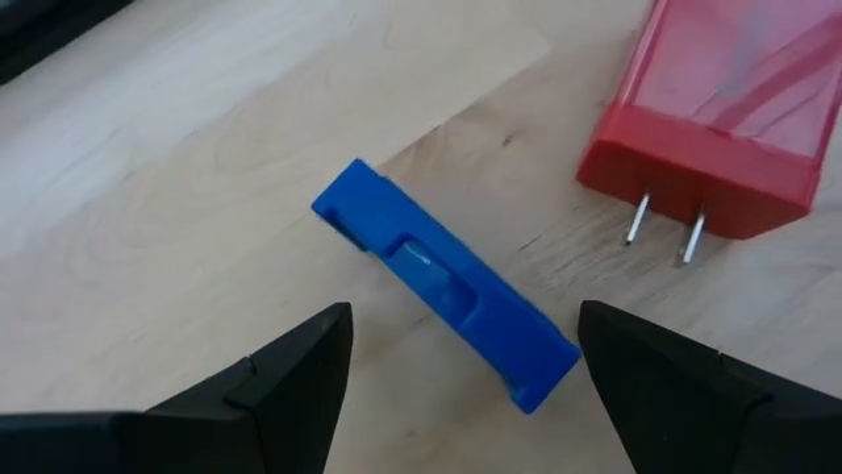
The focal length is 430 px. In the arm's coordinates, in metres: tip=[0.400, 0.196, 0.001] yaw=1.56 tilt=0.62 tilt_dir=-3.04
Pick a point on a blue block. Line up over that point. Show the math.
Blue block: pixel (445, 285)
Spot straight below the gripper: (463, 316)
Offset right in the image ≈ -0.004 m
Offset up in the image ≈ 0.005 m
Image right, in the arm's axes = (cos(yaw), sin(yaw)) = (cos(1.56), sin(1.56)) = (0.011, 1.000)
Image up, in the arm's axes = (-sin(yaw), cos(yaw)) = (-1.000, 0.011)
Move = offset right × image right + offset up × image up = -0.004 × (0.011, 1.000) + 0.005 × (-1.000, 0.011) = (-0.005, -0.004) m
Target = tip + move = (0.400, 0.196) + (-0.005, -0.004) = (0.395, 0.192) m
Length of the move = √((-0.005)² + (-0.004)²) = 0.006 m
Lined up before the move (within 0.02 m)? 0.006 < 0.02, so yes
